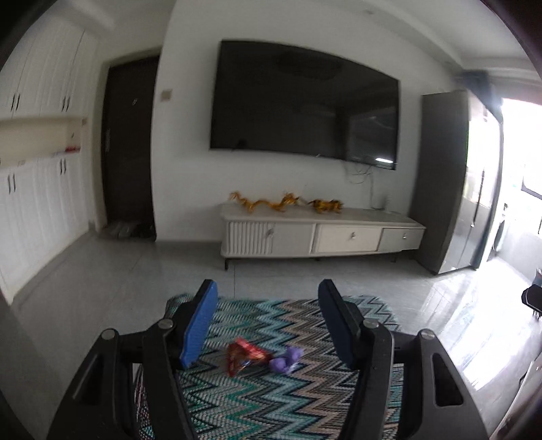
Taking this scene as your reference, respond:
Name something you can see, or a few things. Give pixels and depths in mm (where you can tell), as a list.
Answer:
- dark door (130, 149): 1772 mm
- white TV cabinet (322, 234): 1435 mm
- large TV (305, 105): 1296 mm
- zigzag-patterned rug (305, 399): 262 mm
- crumpled red snack wrapper (245, 358): 303 mm
- grey tall cabinet (447, 183)

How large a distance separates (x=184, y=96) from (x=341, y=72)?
1.215 metres

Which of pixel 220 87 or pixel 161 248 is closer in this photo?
pixel 220 87

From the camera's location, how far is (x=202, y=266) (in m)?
1.428

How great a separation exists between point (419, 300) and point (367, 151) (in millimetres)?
1233

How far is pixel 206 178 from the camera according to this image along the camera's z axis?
4.745ft

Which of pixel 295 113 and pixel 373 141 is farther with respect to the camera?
pixel 373 141

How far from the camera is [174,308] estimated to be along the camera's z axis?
0.443m

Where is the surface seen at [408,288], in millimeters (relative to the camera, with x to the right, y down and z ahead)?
(1071, 468, 1287)

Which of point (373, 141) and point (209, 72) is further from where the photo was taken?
point (373, 141)

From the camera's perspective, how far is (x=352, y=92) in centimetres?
128.2

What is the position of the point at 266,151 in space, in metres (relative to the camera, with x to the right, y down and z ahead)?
(-0.012, -0.538, 1.403)

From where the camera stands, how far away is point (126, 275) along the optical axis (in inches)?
47.49

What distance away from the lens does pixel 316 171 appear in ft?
5.079

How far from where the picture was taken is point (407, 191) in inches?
68.60

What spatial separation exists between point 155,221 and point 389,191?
6.897ft

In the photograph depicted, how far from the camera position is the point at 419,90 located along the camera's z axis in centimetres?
134.8

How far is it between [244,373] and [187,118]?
153.3 cm
